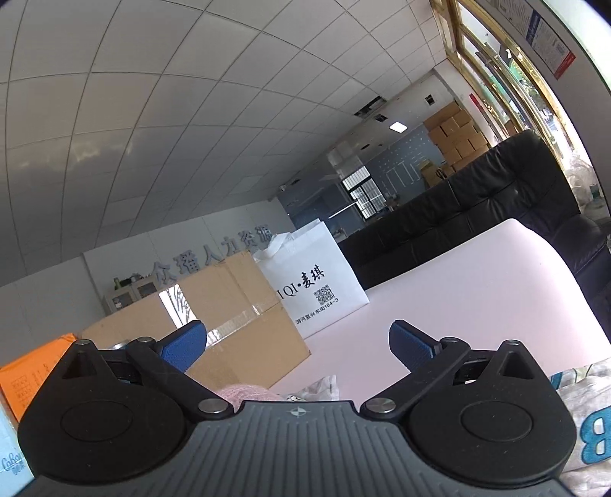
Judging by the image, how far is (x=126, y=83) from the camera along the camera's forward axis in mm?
1549

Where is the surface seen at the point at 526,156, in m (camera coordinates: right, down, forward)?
(1.183, -0.504, 1.038)

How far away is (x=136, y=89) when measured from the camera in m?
1.666

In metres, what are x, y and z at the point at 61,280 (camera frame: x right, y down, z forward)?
(-3.272, 0.354, 2.994)

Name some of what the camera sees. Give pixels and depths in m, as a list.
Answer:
- counter (477, 290): 0.385 m

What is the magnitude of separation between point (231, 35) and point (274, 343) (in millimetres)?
2226

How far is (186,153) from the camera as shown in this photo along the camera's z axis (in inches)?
117.46

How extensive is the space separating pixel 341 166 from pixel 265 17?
4.204 metres

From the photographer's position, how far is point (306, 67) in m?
2.584

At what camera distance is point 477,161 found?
1.256m

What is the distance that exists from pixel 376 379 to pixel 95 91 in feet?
7.474

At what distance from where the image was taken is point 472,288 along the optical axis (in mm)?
403

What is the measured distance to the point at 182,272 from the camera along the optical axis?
4.364m

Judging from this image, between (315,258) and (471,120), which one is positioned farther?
(471,120)

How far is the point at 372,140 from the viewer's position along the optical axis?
214.63 inches

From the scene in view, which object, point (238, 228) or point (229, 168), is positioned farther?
point (238, 228)

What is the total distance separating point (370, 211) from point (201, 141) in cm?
379.3
